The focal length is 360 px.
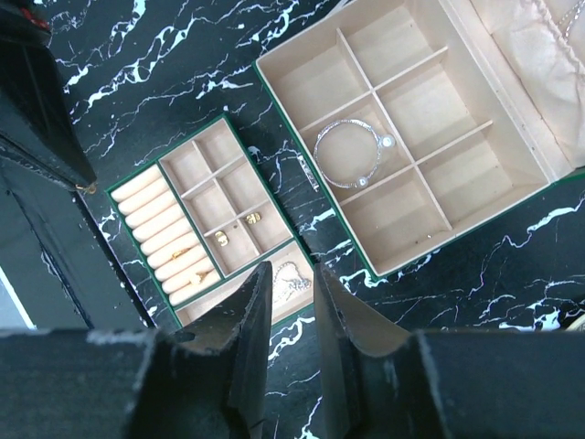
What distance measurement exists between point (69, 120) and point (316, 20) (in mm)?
275

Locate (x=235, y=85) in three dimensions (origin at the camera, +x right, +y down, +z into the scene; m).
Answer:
(-0.066, -0.149, 0.387)

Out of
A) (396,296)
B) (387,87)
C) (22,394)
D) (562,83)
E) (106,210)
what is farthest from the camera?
(106,210)

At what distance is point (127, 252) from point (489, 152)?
1.305 feet

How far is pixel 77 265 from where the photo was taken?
15.98 inches

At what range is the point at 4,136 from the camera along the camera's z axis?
17.8 cm

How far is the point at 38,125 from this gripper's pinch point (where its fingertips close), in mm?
154

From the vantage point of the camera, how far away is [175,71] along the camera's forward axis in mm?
394

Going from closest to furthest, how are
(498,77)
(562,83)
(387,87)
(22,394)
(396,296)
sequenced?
(22,394) < (562,83) < (498,77) < (387,87) < (396,296)

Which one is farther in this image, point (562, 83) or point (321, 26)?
point (321, 26)

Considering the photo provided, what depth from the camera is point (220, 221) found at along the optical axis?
38.4 cm

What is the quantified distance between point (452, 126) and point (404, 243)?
0.126 metres

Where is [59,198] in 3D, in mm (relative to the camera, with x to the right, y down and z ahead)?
(-272, -28, 409)

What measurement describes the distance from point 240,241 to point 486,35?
0.971 ft

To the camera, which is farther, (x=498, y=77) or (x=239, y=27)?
(x=239, y=27)

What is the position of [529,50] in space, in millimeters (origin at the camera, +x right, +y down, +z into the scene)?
(179, -132, 271)

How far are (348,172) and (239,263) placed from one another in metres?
0.149

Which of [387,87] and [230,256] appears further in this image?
[230,256]

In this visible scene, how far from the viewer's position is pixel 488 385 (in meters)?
0.031

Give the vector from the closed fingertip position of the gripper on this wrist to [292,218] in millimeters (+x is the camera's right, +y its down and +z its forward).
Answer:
(-3, -25, 231)

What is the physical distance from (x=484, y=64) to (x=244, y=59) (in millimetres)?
236

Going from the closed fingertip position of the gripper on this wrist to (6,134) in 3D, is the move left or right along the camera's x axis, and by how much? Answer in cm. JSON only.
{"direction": "left", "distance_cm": 14.2}

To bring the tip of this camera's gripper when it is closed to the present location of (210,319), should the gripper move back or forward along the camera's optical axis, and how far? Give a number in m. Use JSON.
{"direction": "back", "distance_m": 0.062}

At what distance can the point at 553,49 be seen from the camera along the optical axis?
0.258 m

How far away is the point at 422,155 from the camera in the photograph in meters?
0.359

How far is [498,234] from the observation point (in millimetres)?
356

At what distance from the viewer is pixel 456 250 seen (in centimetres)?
36.0
